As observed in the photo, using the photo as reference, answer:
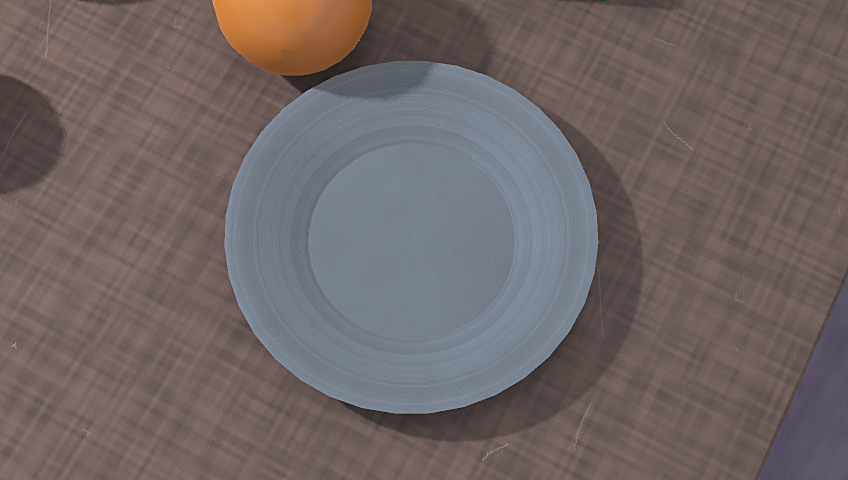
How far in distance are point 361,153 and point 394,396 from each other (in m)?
0.124

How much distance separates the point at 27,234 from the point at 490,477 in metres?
0.249

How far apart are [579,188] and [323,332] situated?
13.8 cm

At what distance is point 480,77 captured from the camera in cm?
62.1

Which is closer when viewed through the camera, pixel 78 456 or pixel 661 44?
pixel 78 456

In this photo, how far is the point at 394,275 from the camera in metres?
0.604

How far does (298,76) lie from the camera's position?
0.641 metres

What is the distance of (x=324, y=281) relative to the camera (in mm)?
603

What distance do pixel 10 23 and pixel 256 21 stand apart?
0.149m

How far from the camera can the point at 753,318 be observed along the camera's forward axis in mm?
602

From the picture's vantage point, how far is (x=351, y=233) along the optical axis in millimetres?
610

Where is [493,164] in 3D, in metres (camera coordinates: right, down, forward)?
(0.034, -0.037, 0.619)

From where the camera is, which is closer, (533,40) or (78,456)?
(78,456)

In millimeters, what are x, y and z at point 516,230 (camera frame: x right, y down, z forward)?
(44, -5, 611)

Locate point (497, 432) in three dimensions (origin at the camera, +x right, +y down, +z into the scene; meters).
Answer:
(0.034, 0.088, 0.584)

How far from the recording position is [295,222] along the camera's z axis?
23.96 inches

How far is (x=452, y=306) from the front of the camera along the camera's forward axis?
599mm

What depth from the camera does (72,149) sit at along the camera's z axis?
0.628 metres

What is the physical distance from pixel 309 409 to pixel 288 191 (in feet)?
0.342

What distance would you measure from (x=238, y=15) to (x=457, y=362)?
0.188 metres

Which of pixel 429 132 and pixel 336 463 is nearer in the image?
pixel 336 463
